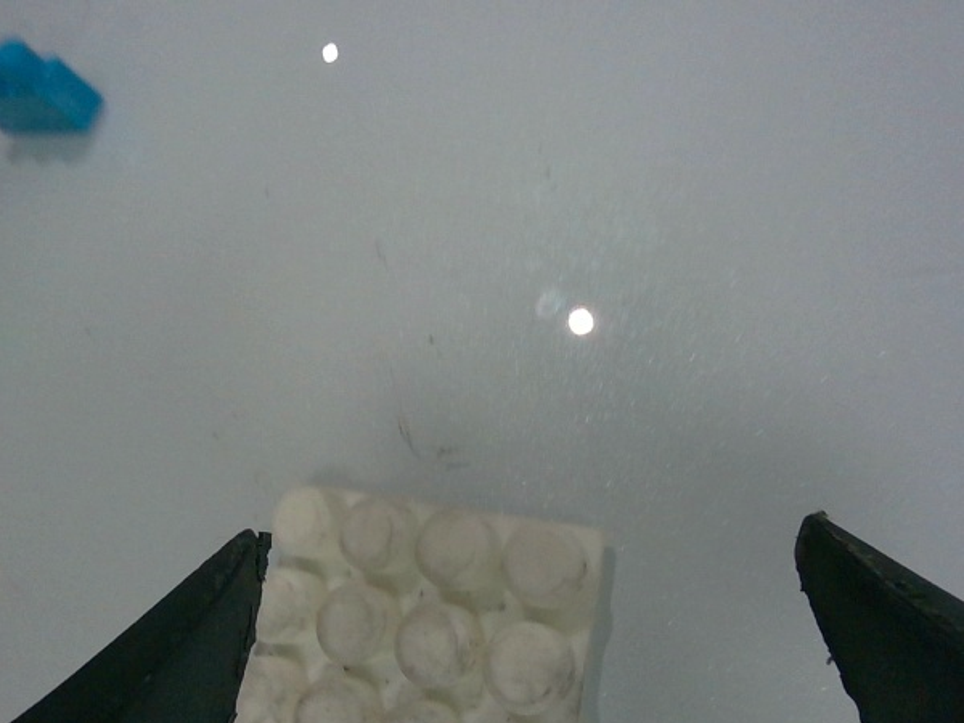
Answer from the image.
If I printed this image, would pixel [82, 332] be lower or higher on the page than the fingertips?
higher
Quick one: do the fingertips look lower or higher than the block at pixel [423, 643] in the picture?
higher
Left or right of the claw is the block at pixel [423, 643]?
left
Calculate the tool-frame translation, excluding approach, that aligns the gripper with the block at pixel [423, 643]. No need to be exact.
left 2 cm; down 10 cm
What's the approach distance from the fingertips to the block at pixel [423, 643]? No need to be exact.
6 cm
